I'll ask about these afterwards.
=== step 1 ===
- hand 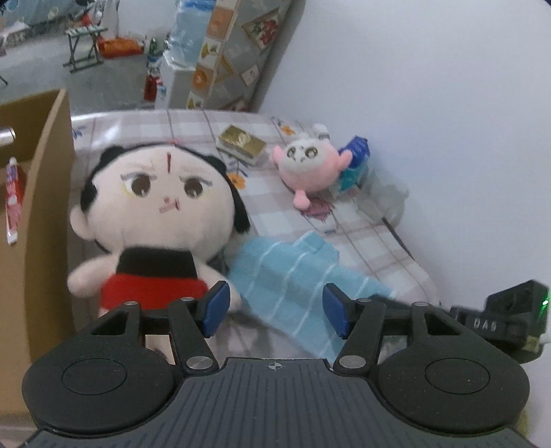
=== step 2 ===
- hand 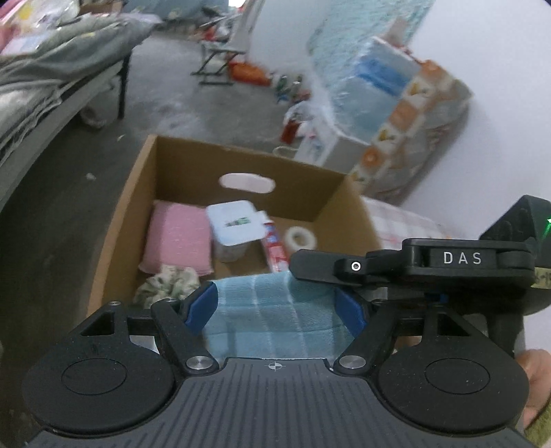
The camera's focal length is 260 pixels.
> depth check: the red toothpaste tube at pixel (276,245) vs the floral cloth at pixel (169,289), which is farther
The red toothpaste tube
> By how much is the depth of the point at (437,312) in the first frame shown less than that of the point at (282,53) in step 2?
186.6 centimeters
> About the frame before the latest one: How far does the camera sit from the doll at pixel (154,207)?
~17.6 centimeters
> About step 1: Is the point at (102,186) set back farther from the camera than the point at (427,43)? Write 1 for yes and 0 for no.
0
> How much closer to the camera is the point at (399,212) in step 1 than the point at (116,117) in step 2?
61.0 centimeters
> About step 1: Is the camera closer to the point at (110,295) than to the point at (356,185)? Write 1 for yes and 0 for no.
1
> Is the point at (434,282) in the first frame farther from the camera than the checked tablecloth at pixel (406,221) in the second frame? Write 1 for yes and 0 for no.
0
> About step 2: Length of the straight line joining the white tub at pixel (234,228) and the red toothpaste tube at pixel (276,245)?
~7.8 centimeters
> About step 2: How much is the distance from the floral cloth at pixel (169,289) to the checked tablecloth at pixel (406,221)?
~51.7 centimeters
